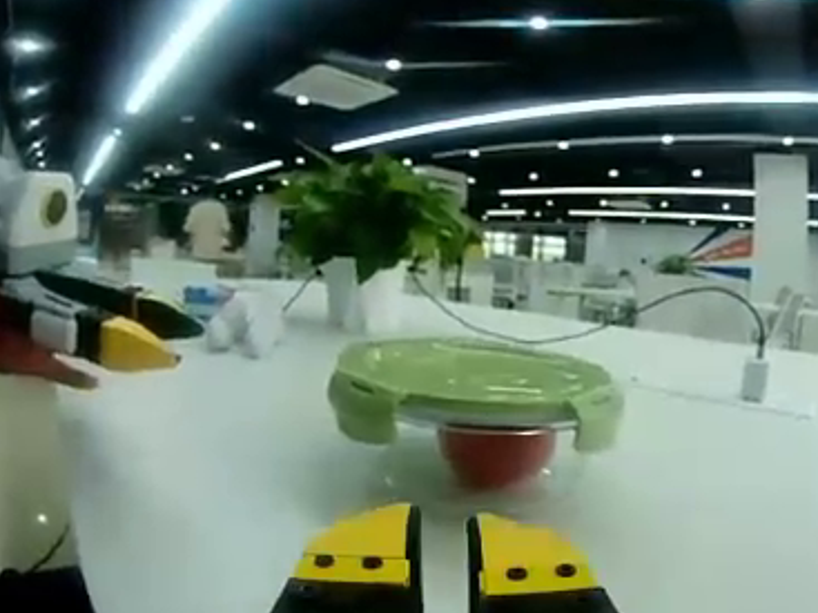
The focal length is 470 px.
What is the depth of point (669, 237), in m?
5.141
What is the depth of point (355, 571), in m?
0.074
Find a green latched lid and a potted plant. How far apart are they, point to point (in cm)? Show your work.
Green latched lid: pixel (424, 380), depth: about 24.4 cm
Potted plant: pixel (368, 217), depth: about 74.1 cm
Difference across the image: about 21.6 cm
Depth difference = 74.1 - 24.4 = 49.7 cm
Total distance = sqrt(difference across the image^2 + depth difference^2) = sqrt(21.6^2 + 49.7^2) = 54.2 cm
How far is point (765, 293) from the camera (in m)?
4.301
